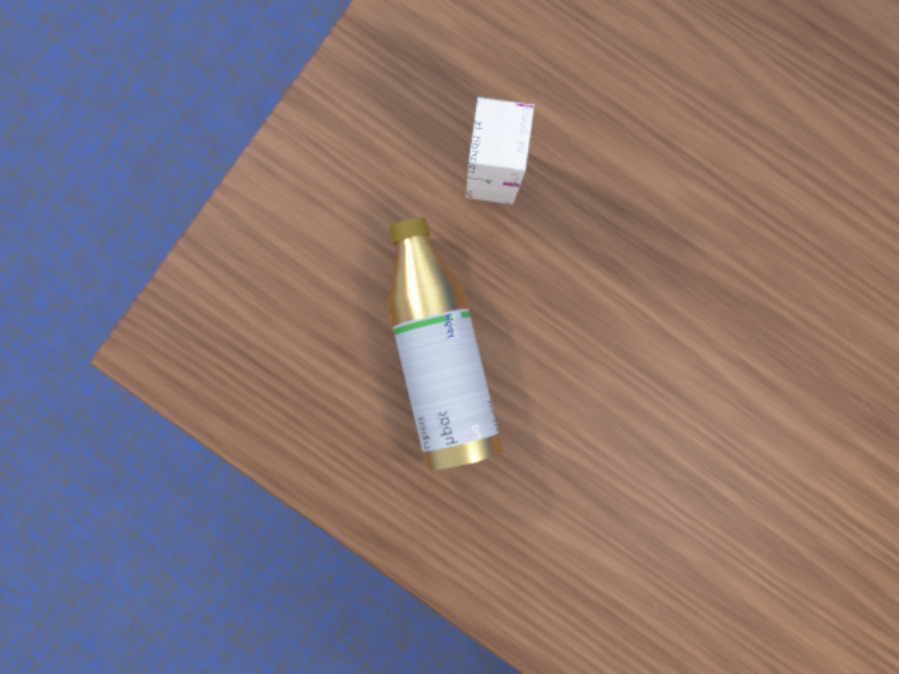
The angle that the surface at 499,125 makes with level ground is 0°.
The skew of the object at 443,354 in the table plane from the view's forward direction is 14°.
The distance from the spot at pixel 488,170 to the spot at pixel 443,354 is 5.5in.
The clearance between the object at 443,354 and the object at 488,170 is 1.5in.
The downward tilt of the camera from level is 87°.
